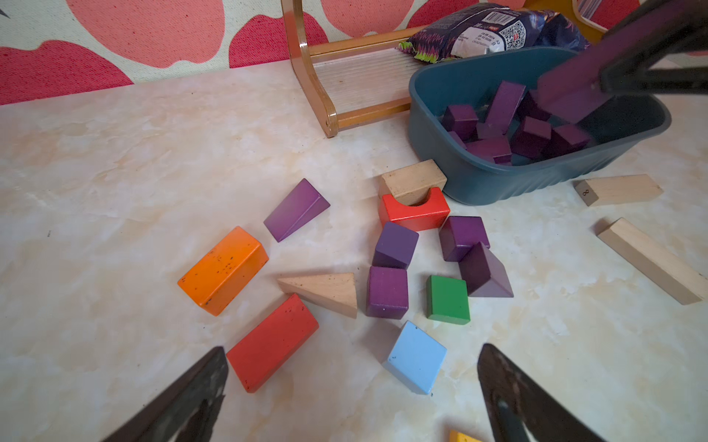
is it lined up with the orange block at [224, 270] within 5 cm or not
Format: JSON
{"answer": false}
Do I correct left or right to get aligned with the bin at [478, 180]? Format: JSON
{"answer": "right"}
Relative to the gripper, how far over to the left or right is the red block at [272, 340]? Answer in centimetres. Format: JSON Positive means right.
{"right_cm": -6}
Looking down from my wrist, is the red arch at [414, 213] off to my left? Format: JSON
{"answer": false}
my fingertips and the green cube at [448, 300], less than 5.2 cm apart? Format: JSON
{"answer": false}
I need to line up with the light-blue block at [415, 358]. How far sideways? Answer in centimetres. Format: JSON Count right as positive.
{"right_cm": 4}
